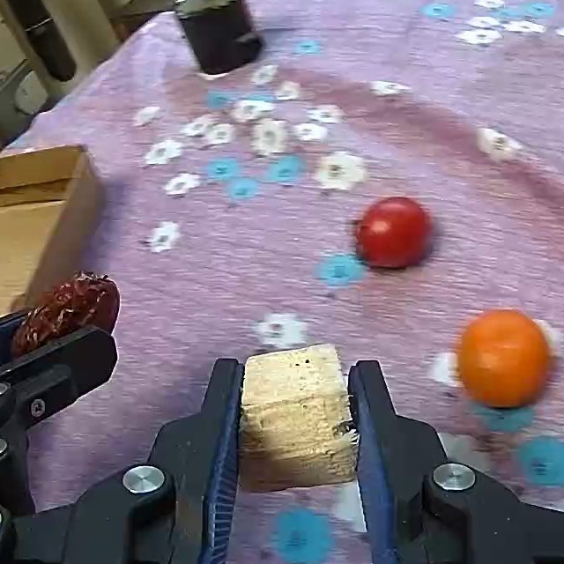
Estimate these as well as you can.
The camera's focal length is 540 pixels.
Between the tomato at (394, 231) and the orange at (506, 357), which has the smaller pixel column number, counting from the image's left edge: the tomato at (394, 231) or the orange at (506, 357)?
(A) the orange (B) the tomato
(B) the tomato
The arm sets a ruler down so it separates the tomato at (394, 231) from the orange at (506, 357). Which side of the ruler is the tomato at (394, 231) on in the image, left or right?
(A) left (B) right
(A) left
